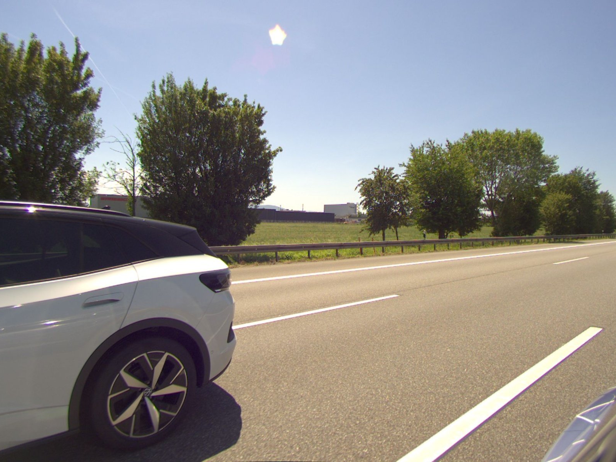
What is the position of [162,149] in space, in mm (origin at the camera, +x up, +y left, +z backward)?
(3902, 7212, -18477)

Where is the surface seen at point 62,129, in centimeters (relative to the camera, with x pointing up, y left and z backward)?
(374, 939, -1401)

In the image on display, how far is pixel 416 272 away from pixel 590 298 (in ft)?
16.2

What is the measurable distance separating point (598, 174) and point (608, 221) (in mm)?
20703

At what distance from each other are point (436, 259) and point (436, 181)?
20859 millimetres

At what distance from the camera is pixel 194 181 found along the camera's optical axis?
61.6 feet

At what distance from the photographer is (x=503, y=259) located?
18032mm

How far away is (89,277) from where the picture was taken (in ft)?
7.82

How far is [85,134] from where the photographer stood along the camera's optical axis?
14885 millimetres

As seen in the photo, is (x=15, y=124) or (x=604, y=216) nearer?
(x=15, y=124)

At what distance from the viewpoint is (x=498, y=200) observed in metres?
52.5

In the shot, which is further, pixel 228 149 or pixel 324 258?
pixel 228 149

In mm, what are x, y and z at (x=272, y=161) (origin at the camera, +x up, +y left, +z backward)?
(3783, 2053, -21492)

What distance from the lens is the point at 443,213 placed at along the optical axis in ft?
121

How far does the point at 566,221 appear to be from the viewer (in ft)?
199

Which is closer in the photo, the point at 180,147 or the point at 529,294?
the point at 529,294

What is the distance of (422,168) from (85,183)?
3251cm

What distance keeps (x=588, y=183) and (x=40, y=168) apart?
81.8m

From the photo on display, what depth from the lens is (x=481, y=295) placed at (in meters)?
8.49

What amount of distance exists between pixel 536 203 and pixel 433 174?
21189 millimetres

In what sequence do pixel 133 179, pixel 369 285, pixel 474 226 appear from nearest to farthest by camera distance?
pixel 369 285, pixel 133 179, pixel 474 226

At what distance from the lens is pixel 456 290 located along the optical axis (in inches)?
360

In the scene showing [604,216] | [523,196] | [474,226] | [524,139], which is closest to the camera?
[474,226]
